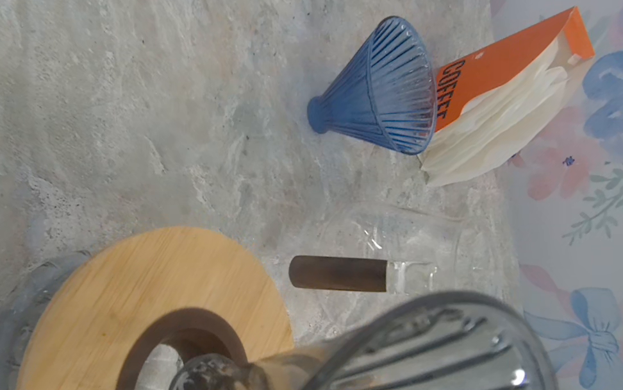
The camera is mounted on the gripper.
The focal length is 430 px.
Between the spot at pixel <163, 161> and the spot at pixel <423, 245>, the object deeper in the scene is the spot at pixel <423, 245>.
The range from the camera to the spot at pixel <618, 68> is 71.5 cm.
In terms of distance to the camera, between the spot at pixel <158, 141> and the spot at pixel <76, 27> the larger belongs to the spot at pixel <158, 141>.
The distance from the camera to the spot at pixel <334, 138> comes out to 42.2 cm.
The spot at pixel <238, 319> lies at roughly 17.4 cm from the camera.
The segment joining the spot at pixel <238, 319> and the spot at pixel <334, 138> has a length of 26.9 cm.
